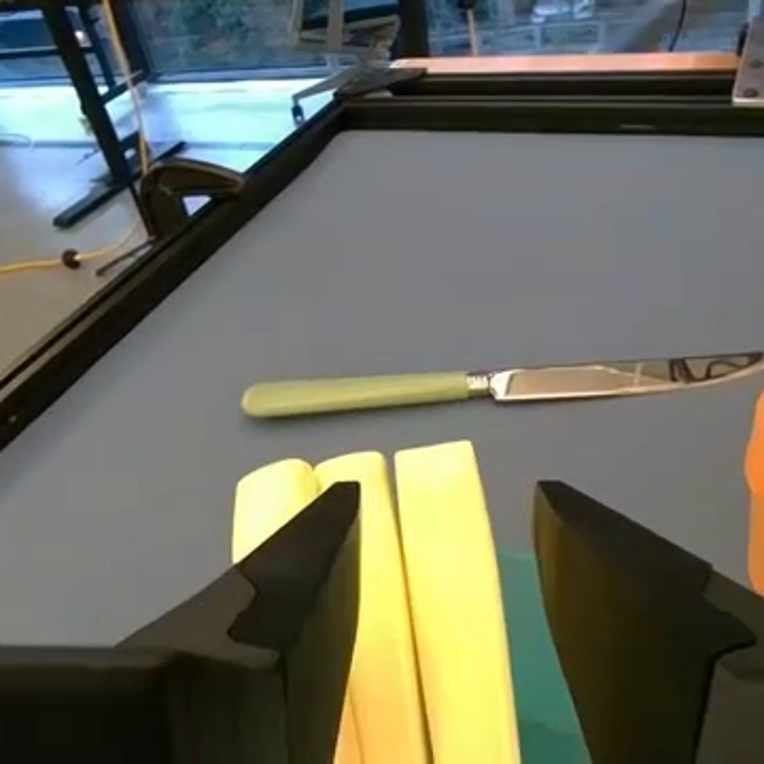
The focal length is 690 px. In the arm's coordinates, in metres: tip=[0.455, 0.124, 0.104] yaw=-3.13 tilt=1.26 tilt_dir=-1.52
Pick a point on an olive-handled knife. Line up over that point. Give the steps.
Olive-handled knife: pixel (376, 397)
Spot straight below the gripper: (461, 629)
Error right in the picture ≈ -0.025 m
Error up in the picture ≈ 0.145 m
Picture right, in the arm's axes = (cos(yaw), sin(yaw)) = (cos(-3.13), sin(-3.13)) = (-1.000, -0.012)
Picture up, in the arm's axes = (-sin(yaw), cos(yaw)) = (0.012, -1.000)
Move = error right × picture right + error up × picture up = -0.025 × (-1.000, -0.012) + 0.145 × (0.012, -1.000) = (0.027, -0.145) m
New position = tip + move = (0.455, 0.124) + (0.027, -0.145) = (0.482, -0.021) m
Distance to move = √(0.027² + (-0.145)²) = 0.147 m
Lined up before the move (within 0.02 m)? 0.147 ≥ 0.02, so no
